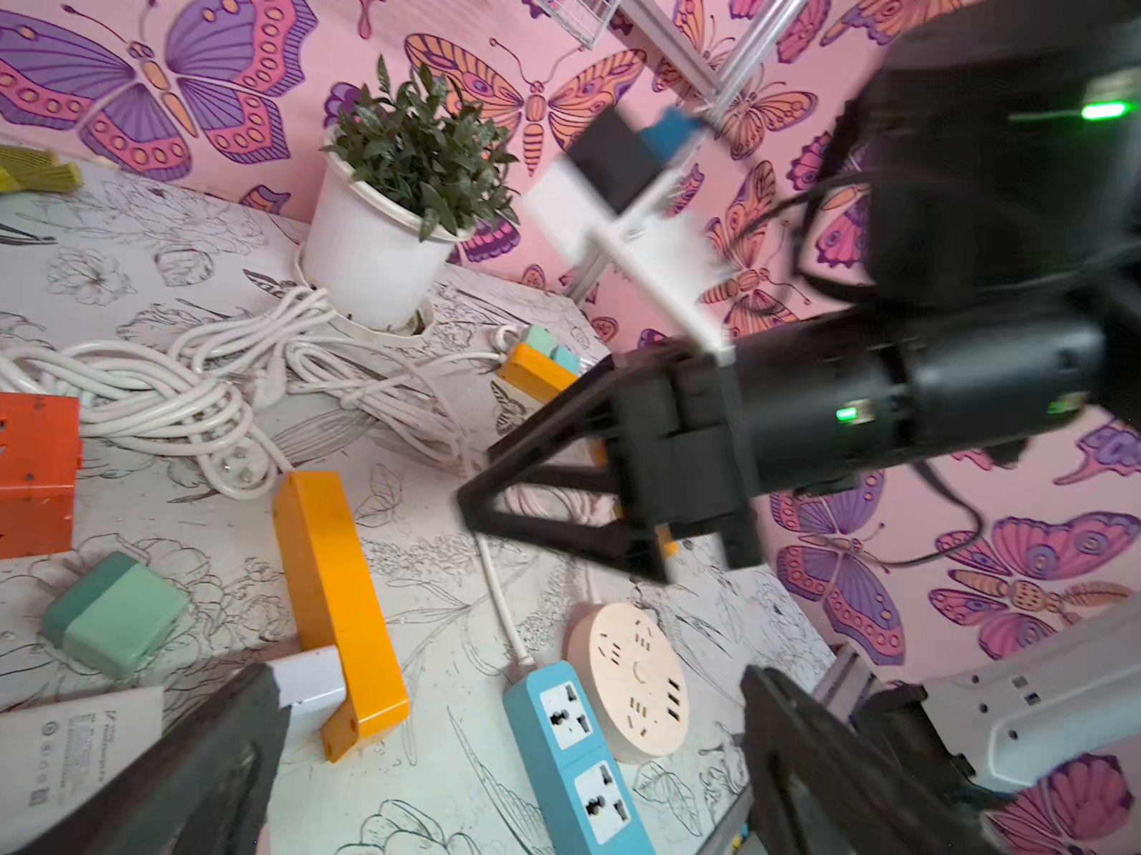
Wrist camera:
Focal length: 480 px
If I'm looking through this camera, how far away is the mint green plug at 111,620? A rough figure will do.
around 23 cm
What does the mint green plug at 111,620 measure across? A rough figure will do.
around 5 cm
